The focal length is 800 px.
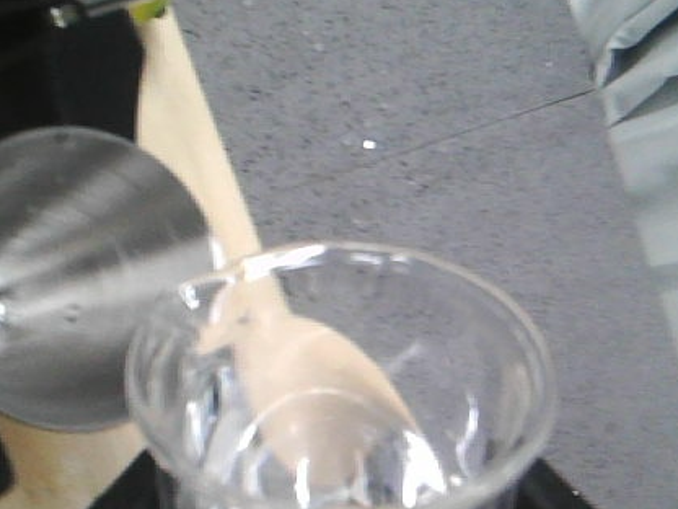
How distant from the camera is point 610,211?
0.537 metres

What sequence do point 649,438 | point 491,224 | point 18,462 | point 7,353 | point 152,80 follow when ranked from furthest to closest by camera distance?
point 649,438 > point 491,224 > point 152,80 > point 18,462 > point 7,353

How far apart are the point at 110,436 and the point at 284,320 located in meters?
0.158

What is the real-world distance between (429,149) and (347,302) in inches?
12.12

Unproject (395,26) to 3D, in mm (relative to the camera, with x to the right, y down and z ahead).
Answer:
(30, -119, 425)

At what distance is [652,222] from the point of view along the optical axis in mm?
566

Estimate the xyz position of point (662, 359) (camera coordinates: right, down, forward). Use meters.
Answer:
(0.222, 0.072, 0.547)

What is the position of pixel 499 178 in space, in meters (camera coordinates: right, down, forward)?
(0.093, -0.044, 0.462)

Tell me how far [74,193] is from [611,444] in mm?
435

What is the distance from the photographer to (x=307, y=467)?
146mm

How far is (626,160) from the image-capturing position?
550 mm

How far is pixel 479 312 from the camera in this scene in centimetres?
16.7

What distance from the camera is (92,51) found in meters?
0.138

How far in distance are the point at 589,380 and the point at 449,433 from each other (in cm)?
35.9

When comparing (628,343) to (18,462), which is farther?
(628,343)

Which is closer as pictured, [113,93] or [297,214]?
[113,93]

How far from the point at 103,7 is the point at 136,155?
0.045 m

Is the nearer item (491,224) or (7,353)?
(7,353)

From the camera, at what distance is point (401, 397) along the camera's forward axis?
15.2cm

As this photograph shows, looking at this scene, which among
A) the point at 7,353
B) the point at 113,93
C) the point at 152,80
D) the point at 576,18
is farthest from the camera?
the point at 576,18

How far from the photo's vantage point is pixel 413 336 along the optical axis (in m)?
0.142

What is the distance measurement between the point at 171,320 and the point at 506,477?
0.168ft

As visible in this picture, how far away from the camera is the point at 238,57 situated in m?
0.351
